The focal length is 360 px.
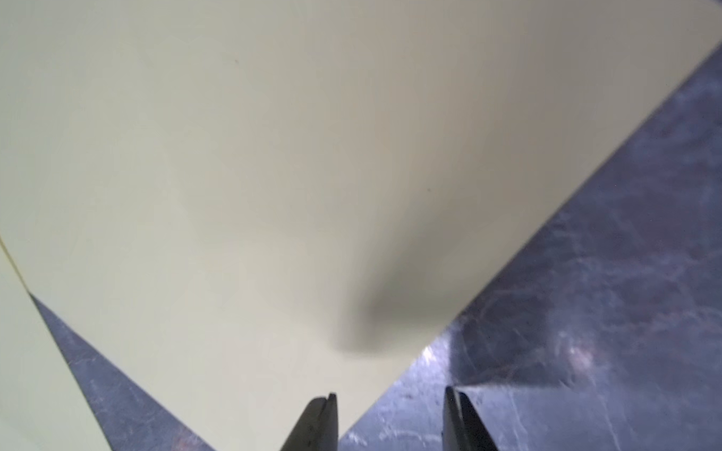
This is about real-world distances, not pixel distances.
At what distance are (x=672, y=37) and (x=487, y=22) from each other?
0.036 metres

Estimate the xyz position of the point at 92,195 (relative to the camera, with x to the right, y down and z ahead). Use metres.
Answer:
(-0.088, -0.009, 0.125)

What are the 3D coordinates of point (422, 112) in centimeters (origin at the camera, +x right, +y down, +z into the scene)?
(1.5, -2.5, 8.5)

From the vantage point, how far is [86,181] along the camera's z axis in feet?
0.405

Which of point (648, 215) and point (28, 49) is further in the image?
point (28, 49)

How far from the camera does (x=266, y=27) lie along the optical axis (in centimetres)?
9.0

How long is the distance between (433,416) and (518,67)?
9.5cm

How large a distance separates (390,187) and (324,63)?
3.3cm

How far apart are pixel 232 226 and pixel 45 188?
0.073m

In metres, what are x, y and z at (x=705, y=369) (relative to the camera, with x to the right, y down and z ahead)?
(0.084, 0.033, 0.081)

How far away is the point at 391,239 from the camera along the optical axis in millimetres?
97

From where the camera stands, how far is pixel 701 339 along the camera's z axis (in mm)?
80

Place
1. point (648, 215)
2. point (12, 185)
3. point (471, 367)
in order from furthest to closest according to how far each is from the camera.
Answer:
point (12, 185) > point (471, 367) > point (648, 215)

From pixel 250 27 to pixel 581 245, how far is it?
0.096 metres

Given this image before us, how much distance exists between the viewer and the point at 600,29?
0.070m

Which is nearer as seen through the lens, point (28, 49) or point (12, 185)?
point (28, 49)

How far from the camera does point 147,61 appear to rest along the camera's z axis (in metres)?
0.103

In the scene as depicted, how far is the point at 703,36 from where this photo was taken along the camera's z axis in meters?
0.065

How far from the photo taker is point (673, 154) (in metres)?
0.071

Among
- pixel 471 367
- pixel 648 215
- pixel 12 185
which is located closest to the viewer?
pixel 648 215

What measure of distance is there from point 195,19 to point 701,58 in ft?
0.379

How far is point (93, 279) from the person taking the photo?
137 millimetres

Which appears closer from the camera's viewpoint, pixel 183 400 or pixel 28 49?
pixel 28 49
